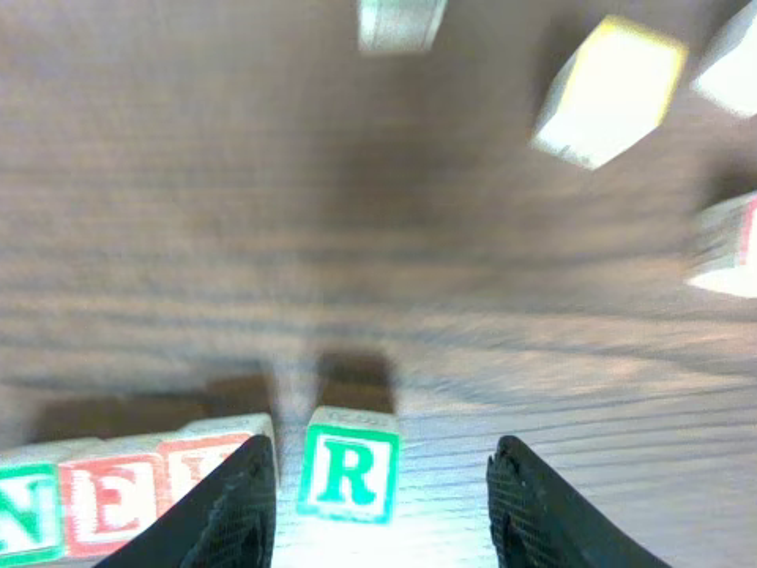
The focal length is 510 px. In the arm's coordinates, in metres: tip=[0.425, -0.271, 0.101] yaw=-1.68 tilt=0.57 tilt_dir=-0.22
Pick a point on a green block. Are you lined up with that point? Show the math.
Green block: pixel (354, 439)
Where the gripper would land: (357, 407)
Offset right in the picture ≈ -0.001 m
Offset up in the picture ≈ -0.007 m
Picture right, in the arm's axes = (cos(yaw), sin(yaw)) = (cos(-1.68), sin(-1.68)) = (-0.109, -0.994)
Picture up, in the arm's axes = (-sin(yaw), cos(yaw)) = (0.994, -0.109)
Move = offset right × picture right + offset up × picture up = -0.001 × (-0.109, -0.994) + (-0.007) × (0.994, -0.109) = (-0.007, 0.002) m
Goal = tip + move = (0.425, -0.271) + (-0.007, 0.002) = (0.418, -0.269) m
Length of the move = √((-0.007)² + 0.002²) = 0.007 m
Lined up (within 0.02 m)? 0.007 < 0.02, so yes
